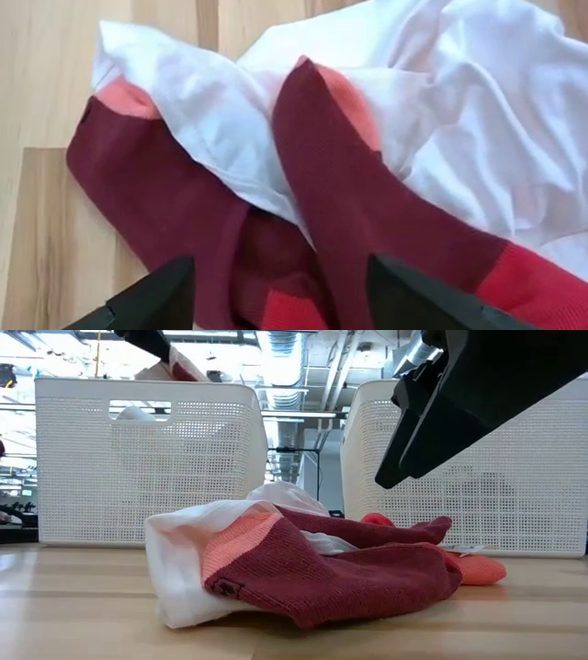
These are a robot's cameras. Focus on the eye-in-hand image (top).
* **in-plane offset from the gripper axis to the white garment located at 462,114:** 7.1 cm to the right, 3.4 cm up
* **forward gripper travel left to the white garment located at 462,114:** 5.6 cm
